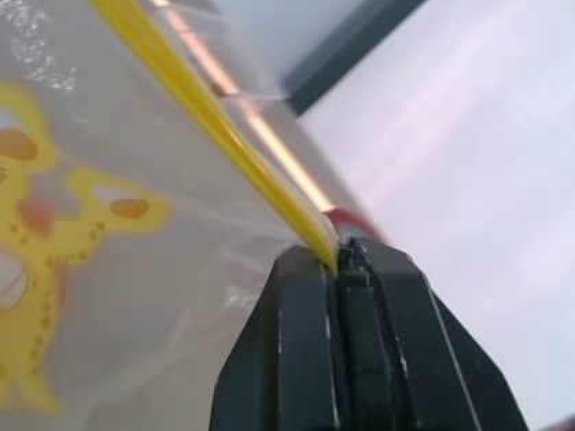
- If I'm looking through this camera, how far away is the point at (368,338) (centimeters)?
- Somewhere near 6.9 cm.
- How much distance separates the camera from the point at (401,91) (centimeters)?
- It's roughly 82.2 cm from the lens.
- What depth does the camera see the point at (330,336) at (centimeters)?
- That's 6.8 cm.
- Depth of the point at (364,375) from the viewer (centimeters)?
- 6.4 cm from the camera.
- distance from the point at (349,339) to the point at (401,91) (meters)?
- Approximately 0.798 m.
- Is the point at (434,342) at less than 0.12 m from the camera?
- Yes
